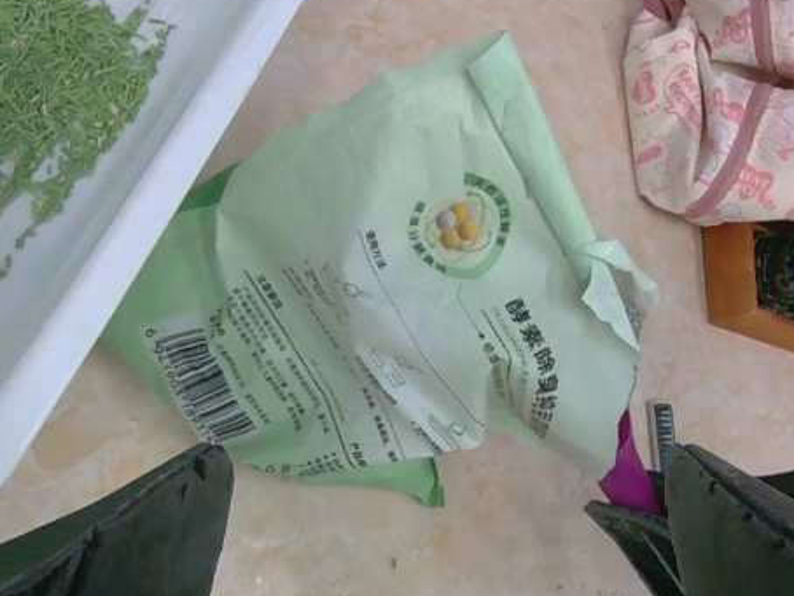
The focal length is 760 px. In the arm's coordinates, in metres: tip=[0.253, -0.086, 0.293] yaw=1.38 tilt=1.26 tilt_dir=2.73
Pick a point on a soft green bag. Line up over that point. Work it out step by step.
Soft green bag: pixel (385, 304)
Where the gripper would land: (125, 551)
Error right in the picture ≈ 0.067 m
Error up in the picture ≈ 0.101 m
Picture right, in the arm's axes = (cos(yaw), sin(yaw)) = (cos(1.38), sin(1.38)) = (0.190, 0.982)
Picture up, in the arm's axes = (-sin(yaw), cos(yaw)) = (-0.982, 0.190)
Move = error right · picture right + error up · picture up = 0.067 · (0.190, 0.982) + 0.101 · (-0.982, 0.190) = (-0.086, 0.085) m
New position = tip + move = (0.253, -0.086) + (-0.086, 0.085) = (0.167, -0.001) m
Distance to move = √((-0.086)² + 0.085²) = 0.121 m
Lined up already (within 0.02 m)? 0.121 ≥ 0.02, so no
